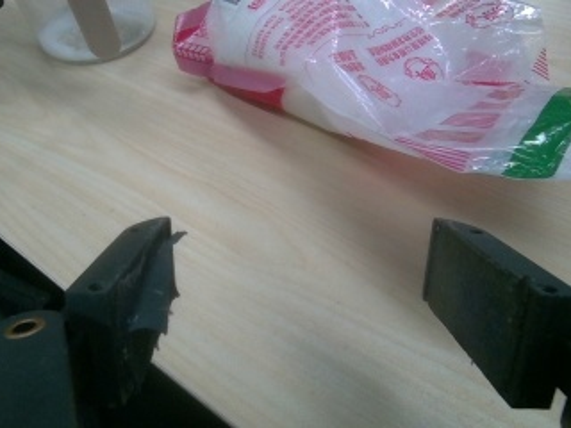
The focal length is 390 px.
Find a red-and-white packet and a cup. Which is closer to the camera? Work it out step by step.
Red-and-white packet: at (402, 45), depth ≈ 17.2 cm
Cup: at (90, 31), depth ≈ 23.8 cm
Comparison: 17.2 < 23.8
Closer to the camera: red-and-white packet
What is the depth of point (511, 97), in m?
0.137
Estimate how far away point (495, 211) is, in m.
0.169
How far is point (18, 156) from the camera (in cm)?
21.1
